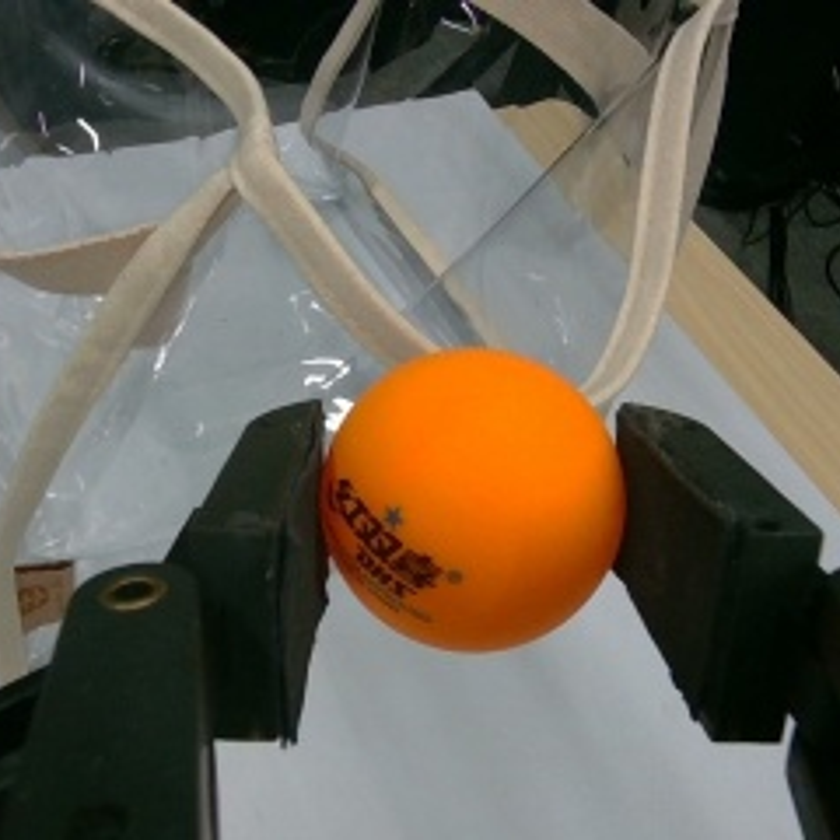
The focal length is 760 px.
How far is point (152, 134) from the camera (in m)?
0.42
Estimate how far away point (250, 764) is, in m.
0.26
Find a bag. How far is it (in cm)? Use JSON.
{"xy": [194, 225], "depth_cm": 15.5}
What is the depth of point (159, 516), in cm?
30.5
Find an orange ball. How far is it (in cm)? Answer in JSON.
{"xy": [474, 488], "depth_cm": 7.3}
